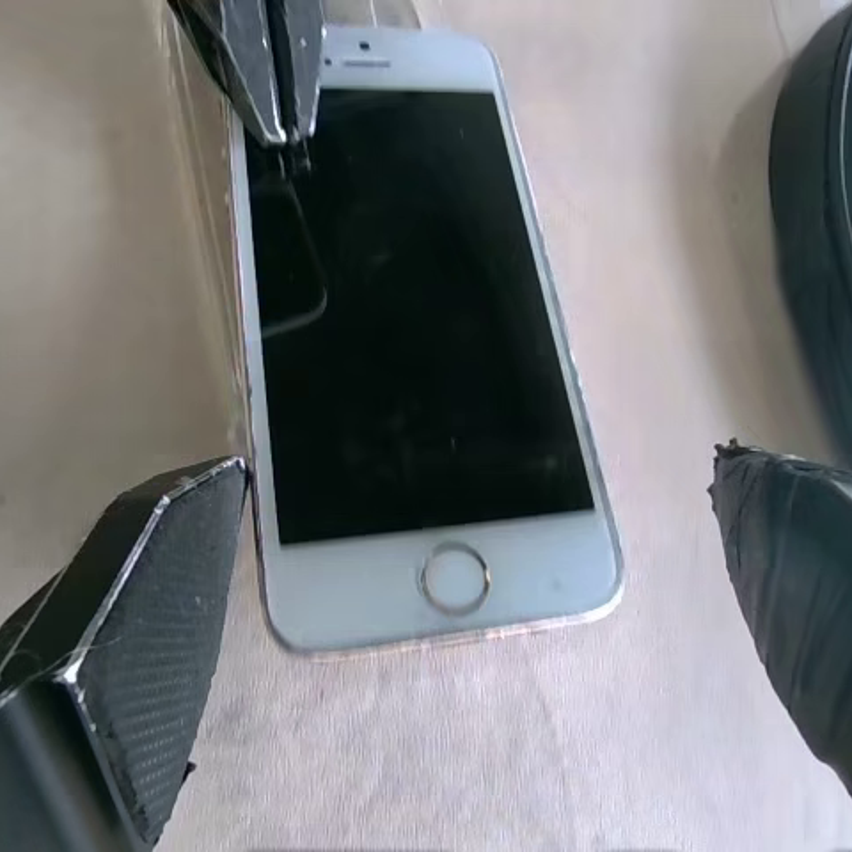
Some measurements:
Say the depth of the home button at column 455, row 572. (Unit: millimetres) Return JSON. -> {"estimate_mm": 108}
What's the minimum gripper opening that fits around the home button at column 455, row 572 (millimetres)? Return JSON. -> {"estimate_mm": 11}
What's the depth of the white smartphone at column 432, row 501 in this frame (millimetres)? Return JSON. -> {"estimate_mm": 110}
